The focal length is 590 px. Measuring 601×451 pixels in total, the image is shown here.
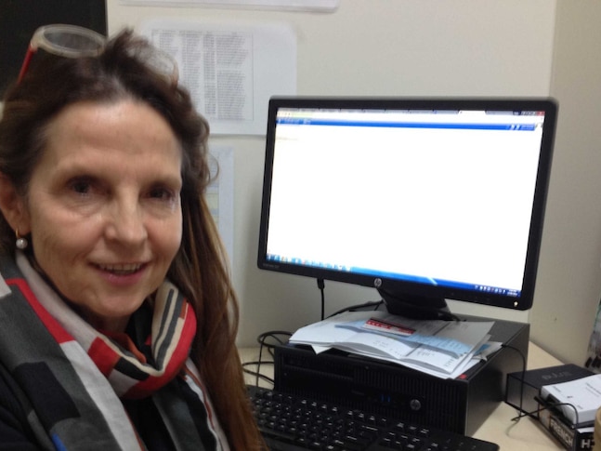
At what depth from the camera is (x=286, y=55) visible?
4.44 ft

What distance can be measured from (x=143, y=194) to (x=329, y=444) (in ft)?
1.58

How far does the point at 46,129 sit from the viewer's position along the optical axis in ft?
2.63

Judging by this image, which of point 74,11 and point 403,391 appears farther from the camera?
point 74,11

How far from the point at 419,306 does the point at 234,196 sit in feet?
1.65

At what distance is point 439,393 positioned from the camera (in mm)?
1008

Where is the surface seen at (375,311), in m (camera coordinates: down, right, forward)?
(0.19, 0.17, 1.33)

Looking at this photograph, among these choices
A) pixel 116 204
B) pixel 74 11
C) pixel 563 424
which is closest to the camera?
pixel 116 204

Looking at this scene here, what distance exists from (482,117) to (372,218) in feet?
0.94

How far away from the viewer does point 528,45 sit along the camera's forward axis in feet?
4.61

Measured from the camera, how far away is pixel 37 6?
1.32 m

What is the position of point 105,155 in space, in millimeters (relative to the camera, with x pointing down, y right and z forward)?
(-91, -255, 783)

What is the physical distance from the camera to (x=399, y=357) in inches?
41.3

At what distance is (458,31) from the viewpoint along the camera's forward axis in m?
1.38

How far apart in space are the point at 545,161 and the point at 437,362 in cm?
39

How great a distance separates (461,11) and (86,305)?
3.47 feet

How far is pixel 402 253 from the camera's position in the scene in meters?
1.16

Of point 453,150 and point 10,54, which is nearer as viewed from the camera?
point 453,150

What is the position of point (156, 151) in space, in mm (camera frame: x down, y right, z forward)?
(-104, -202, 838)

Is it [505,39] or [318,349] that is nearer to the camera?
[318,349]

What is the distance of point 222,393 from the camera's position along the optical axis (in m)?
0.99

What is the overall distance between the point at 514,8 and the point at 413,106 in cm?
49

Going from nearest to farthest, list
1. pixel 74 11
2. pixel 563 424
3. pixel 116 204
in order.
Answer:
pixel 116 204 → pixel 563 424 → pixel 74 11
